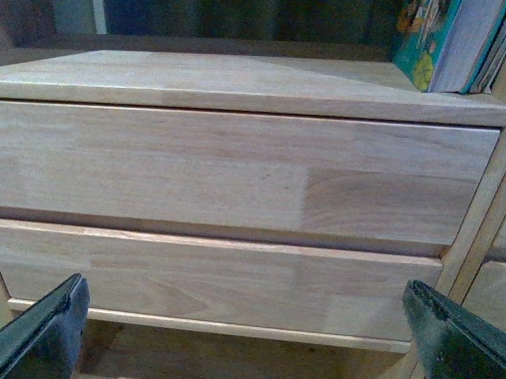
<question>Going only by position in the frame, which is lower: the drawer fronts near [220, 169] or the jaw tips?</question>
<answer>The jaw tips are lower in the frame.</answer>
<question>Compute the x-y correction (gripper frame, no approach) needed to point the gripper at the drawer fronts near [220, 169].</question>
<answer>Move 0.1 inches right and 3.9 inches down.</answer>
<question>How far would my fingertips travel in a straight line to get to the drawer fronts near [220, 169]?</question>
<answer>My estimate: 12.2 inches.</answer>
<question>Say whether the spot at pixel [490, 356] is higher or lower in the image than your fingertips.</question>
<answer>The spot at pixel [490, 356] is lower in the image.</answer>
